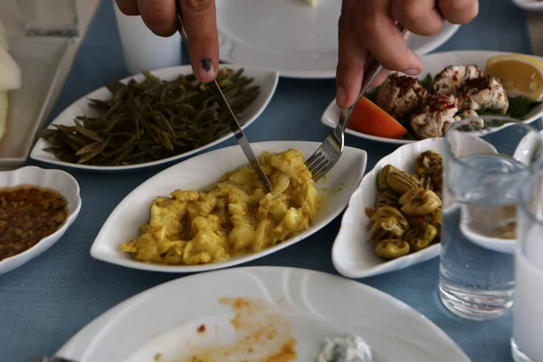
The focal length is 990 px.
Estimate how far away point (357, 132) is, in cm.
81.0
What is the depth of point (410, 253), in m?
0.68
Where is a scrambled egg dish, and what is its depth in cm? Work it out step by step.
Pixel: (231, 214)
Edges: (122, 251), (314, 184)
Size in pixels = √((314 − 122)² + (251 − 184)²) = 203 px
Physical size ≈ 14.9 cm
Distance from the camera = focal length × physical size ÷ size in pixels = 990 × 14.9 ÷ 203 = 72.7 cm
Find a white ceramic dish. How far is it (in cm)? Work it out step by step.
Pixel: (207, 176)
Edges: (101, 228), (365, 166)
Size in pixels = √((365 − 101)² + (228 − 166)²) = 271 px
Physical size ≈ 20.9 cm
Distance from the camera = focal length × physical size ÷ size in pixels = 990 × 20.9 ÷ 271 = 76.4 cm
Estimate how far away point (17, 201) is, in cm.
77.2
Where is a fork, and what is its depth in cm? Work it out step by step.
Pixel: (338, 133)
Edges: (313, 180), (398, 24)
Size in pixels = √((398 − 313)² + (180 − 24)²) = 178 px
Physical size ≈ 13.8 cm
Distance from the camera = focal length × physical size ÷ size in pixels = 990 × 13.8 ÷ 178 = 76.8 cm
